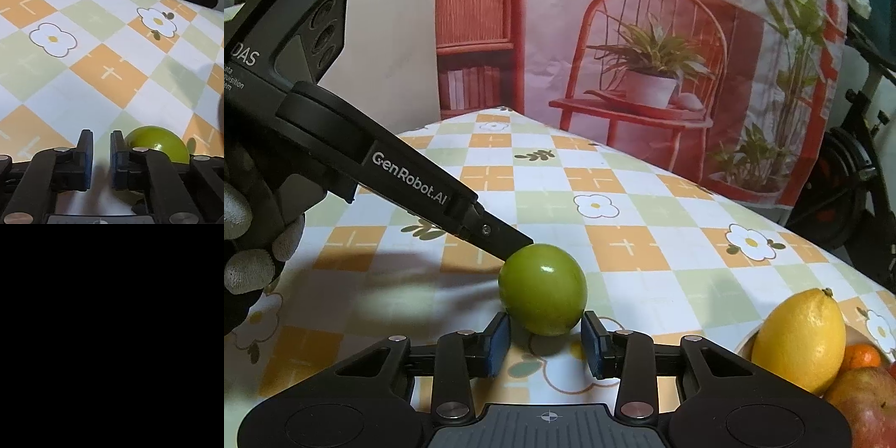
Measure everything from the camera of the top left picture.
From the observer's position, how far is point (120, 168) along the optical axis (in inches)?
4.26

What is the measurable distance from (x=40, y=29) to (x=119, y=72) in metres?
0.079

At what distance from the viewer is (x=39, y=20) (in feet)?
0.781

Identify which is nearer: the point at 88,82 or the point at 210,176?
the point at 210,176

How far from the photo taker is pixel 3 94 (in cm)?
18.1

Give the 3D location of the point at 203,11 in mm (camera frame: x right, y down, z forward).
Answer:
(153, -161, 425)

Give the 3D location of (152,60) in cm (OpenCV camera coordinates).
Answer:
(4.1, -5.1, 27.7)

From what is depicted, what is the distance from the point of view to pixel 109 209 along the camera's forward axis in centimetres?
16.9

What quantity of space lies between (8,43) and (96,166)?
117 millimetres

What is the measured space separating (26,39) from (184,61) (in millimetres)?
175

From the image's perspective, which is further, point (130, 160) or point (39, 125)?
point (39, 125)

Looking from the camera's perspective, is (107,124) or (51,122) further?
(107,124)

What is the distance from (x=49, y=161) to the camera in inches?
3.91

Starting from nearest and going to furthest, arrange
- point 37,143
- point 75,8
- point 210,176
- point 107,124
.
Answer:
1. point 210,176
2. point 37,143
3. point 107,124
4. point 75,8

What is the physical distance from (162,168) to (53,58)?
6.08 inches

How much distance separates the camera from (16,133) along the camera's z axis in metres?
0.170

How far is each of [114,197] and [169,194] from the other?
0.105m

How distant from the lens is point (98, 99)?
21.7cm

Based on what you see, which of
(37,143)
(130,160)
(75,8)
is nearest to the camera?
(130,160)

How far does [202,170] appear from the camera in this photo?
0.089 meters

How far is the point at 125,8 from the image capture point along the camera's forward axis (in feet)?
1.038

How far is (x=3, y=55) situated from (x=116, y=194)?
5.10 inches

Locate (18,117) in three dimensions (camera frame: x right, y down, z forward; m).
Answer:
(-0.061, 0.004, 0.177)
